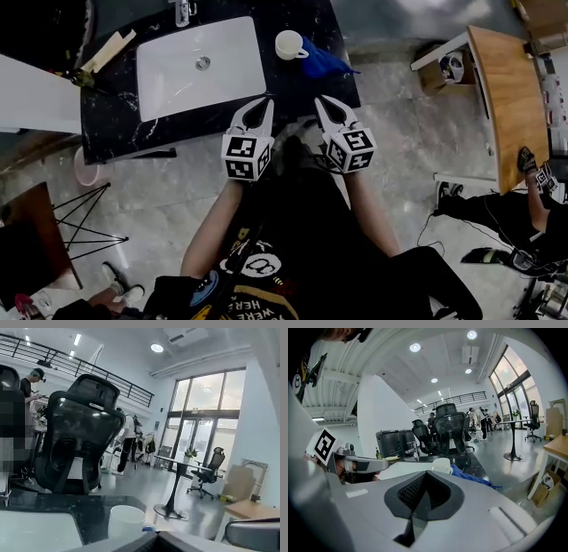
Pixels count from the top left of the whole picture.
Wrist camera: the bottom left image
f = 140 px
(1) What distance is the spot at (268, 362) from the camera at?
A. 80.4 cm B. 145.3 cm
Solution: B
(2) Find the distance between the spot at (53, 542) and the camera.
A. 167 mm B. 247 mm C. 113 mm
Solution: B
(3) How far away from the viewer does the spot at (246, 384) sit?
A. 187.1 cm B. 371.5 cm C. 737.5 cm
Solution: B
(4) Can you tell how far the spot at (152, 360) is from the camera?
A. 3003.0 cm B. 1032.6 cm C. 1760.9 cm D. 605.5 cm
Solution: D
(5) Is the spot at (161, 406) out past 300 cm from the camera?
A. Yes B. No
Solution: A
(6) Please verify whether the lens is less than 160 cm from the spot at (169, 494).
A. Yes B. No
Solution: B
